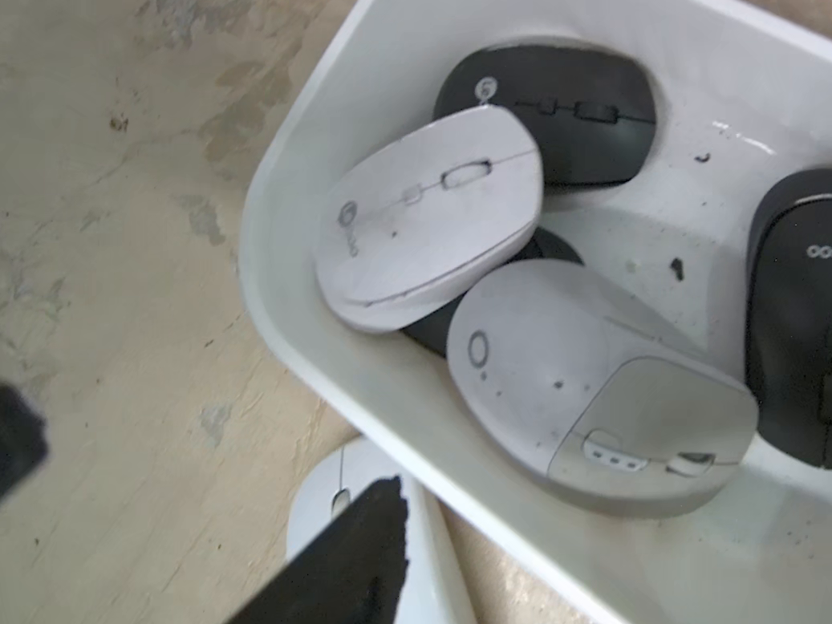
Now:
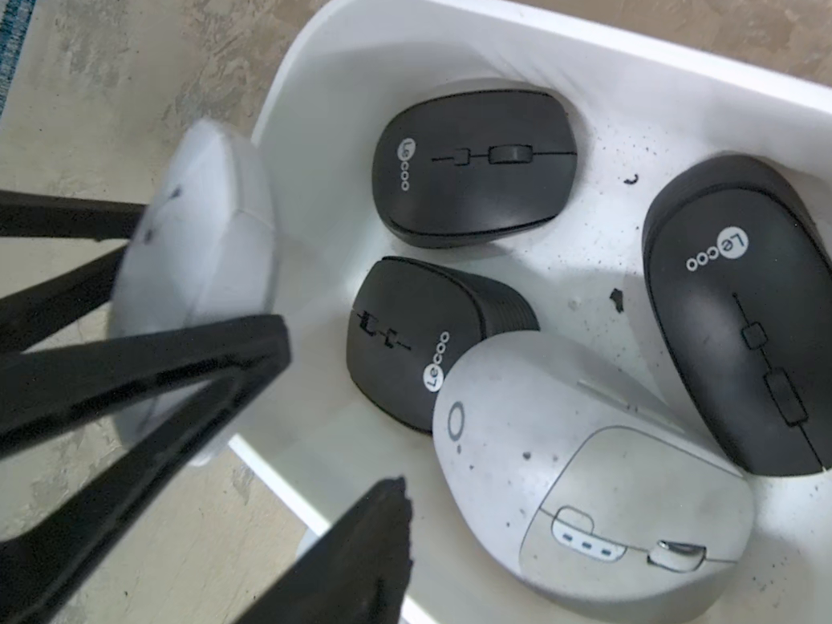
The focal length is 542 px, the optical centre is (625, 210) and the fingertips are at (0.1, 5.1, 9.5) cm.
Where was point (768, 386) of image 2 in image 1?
[821, 383]
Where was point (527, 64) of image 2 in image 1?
[627, 30]
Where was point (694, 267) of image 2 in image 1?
[809, 260]
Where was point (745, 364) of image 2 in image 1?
[811, 359]
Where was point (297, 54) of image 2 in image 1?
out of view
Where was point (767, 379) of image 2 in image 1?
[823, 378]
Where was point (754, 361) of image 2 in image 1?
[822, 359]
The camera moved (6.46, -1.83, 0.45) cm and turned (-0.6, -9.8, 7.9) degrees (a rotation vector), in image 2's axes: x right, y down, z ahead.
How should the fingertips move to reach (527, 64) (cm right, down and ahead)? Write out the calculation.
In image 1: (627, 30)
Lens distortion: small
Corrected for the turn = (627, 30) rotated by (0.6, 9.8, -7.9) degrees = (695, 17)
Disparity in x = 695 - 527 = 168 px
Pixels from centre = 695 - 625 = 70 px
Depth = (focal length × move right - pixels from centre × move ahead) / disparity = (542 × 6.46 - 70 × 0.45) / 168 = (3501.32 - 31.5) / 168 = 3469.82 / 168 = 20.7 cm
Right of the camera ≈ -3.8 cm
Down from the camera ≈ -5.2 cm
Offset = (right, down, depth) - fingertips = (-3.8, -5.2, 20.7) - (0.1, 5.1, 9.5) = (-3.9, -10.3, 11.2) cm
Would closing now pinch that exact spot? no
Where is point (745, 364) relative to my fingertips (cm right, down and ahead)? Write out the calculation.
In image 1: (811, 359)
Lens distortion: small
Corrected for the turn = (811, 359) rotated by (0.6, 9.8, -7.9) degrees = (942, 329)
Disparity in x = 942 - 745 = 197 px
Pixels from centre = 942 - 625 = 317 px
Depth = (focal length × move right - pixels from centre × move ahead) / disparity = (542 × 6.46 - 317 × 0.45) / 197 = (3501.32 - 142.65) / 197 = 3358.67 / 197 = 17.0 cm
Right of the camera ≈ 3.8 cm
Down from the camera ≈ 4.5 cm
Offset = (right, down, depth) - fingertips = (3.8, 4.5, 17.0) - (0.1, 5.1, 9.5) = (3.7, -0.6, 7.5) cm
Would closing now pinch that exact spot? no
